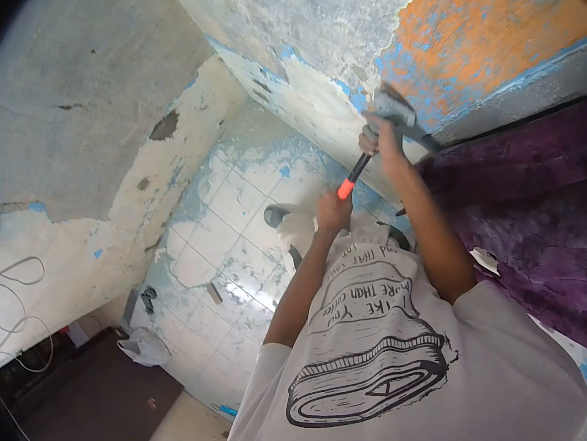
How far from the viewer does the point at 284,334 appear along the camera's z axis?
401 millimetres

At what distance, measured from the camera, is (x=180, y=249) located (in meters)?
1.641

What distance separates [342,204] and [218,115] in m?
1.123

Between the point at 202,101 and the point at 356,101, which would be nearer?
the point at 356,101

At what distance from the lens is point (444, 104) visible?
292 mm

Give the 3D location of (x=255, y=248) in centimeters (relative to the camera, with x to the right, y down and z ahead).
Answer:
(-24.6, 17.6, 156.9)

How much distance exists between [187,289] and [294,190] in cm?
104.1

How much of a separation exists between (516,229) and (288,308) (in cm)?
55.5

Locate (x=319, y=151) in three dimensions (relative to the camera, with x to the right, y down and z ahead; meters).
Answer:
(0.151, -0.415, 1.450)

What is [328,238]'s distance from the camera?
0.527 m

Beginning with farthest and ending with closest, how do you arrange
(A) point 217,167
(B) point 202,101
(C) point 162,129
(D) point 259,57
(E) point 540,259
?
(A) point 217,167 > (B) point 202,101 > (C) point 162,129 > (D) point 259,57 > (E) point 540,259

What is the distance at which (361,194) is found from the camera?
1459 millimetres

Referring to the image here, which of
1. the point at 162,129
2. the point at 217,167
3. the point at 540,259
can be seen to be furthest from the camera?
the point at 217,167

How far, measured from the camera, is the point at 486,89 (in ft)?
0.647

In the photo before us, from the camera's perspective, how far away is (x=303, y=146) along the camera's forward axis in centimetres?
147.7

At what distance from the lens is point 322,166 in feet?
4.824

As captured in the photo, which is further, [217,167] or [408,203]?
[217,167]

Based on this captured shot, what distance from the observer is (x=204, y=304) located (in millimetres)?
1652

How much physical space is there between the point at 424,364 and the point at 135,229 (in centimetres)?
153.4

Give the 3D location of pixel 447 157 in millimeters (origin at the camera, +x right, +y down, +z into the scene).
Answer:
(250, -108, 343)

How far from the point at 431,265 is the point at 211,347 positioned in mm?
1796

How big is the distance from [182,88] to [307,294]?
1011 mm
